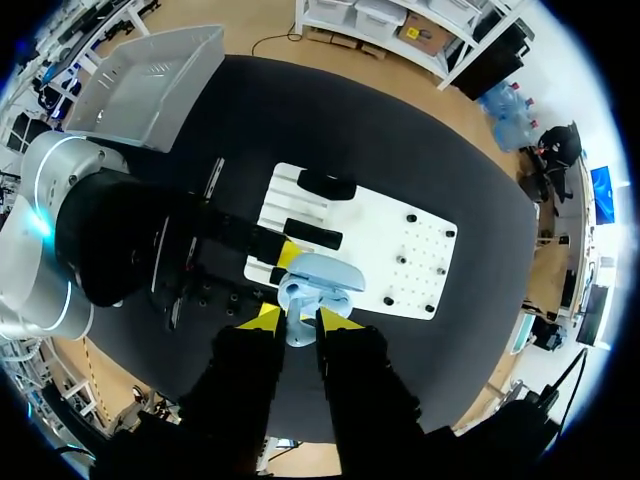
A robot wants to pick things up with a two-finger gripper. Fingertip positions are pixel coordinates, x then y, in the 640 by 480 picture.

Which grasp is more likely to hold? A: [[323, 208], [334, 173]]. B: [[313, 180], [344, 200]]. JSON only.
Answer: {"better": "A", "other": "too_narrow"}

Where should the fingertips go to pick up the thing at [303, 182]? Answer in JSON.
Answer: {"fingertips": [[318, 206], [328, 172]]}

